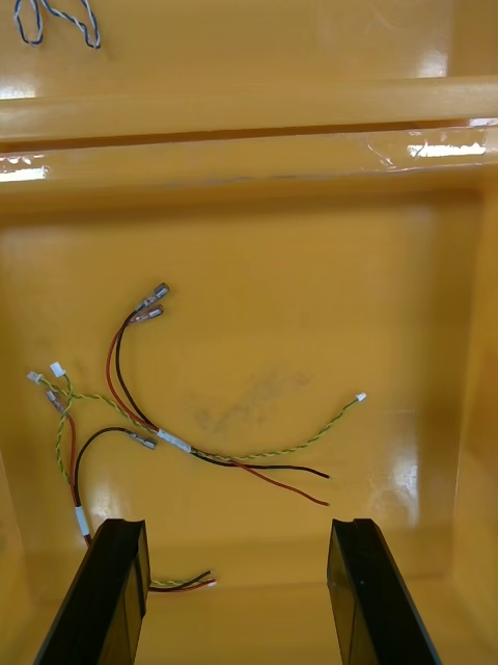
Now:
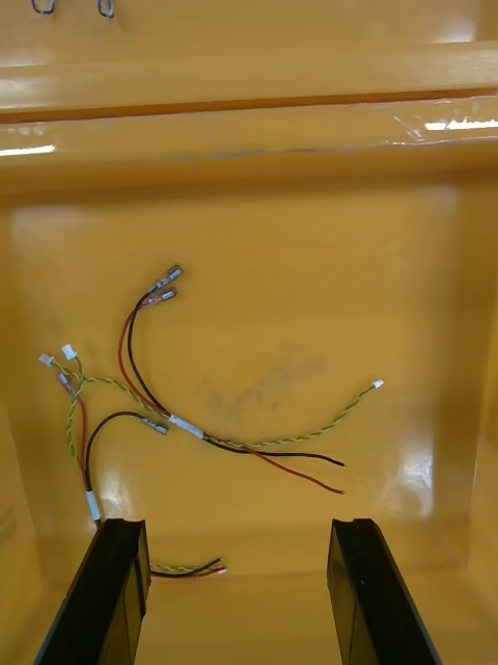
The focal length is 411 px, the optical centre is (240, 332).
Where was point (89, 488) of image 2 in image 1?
[78, 504]
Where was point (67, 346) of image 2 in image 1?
[56, 364]
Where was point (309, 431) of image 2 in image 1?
[295, 444]
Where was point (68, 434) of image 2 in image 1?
[57, 451]
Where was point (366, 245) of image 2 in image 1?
[347, 263]
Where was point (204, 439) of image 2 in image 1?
[192, 453]
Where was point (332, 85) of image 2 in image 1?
[308, 116]
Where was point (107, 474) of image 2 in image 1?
[96, 489]
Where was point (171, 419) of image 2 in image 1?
[159, 434]
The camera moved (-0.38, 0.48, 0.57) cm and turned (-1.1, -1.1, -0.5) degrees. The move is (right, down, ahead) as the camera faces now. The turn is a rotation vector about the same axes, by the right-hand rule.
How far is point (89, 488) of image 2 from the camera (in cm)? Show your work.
Match in image 1: (78, 504)
Lens distortion: small
With the camera's turn undone = (78, 504) rotated by (1.1, 1.1, 0.5) degrees = (87, 492)
Parallax in y = 492 − 488 = 4 px, too small to triangulate
Depth by eye ≈ 26.6 cm
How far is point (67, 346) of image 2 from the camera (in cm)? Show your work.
Match in image 1: (56, 364)
Lens distortion: small
With the camera's turn undone = (56, 364) rotated by (1.1, 1.1, 0.5) degrees = (65, 354)
Parallax in y = 354 − 346 = 8 px, too small to triangulate
Depth by eye ≈ 23.6 cm
